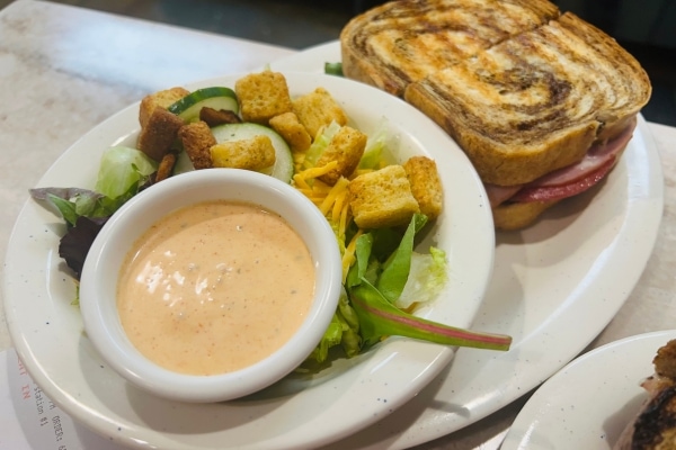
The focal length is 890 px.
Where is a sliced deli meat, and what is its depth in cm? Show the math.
Pixel: (567, 174)
Edges: (492, 207), (634, 127)
Apparent size = √((634 − 492)² + (207 − 127)²) = 163 px
Physical size ≈ 6.1 cm
Depth = focal length × physical size ÷ apparent size = 890 × 6.1 ÷ 163 = 33.3 cm
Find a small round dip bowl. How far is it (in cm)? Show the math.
Pixel: (159, 209)
Edges: (85, 326), (332, 234)
Apparent size = √((332 − 85)² + (326 − 234)²) = 264 px
Physical size ≈ 7.7 cm
Depth = focal length × physical size ÷ apparent size = 890 × 7.7 ÷ 264 = 26.0 cm
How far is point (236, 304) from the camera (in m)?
0.258
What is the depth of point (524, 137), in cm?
33.1
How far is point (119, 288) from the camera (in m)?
0.264
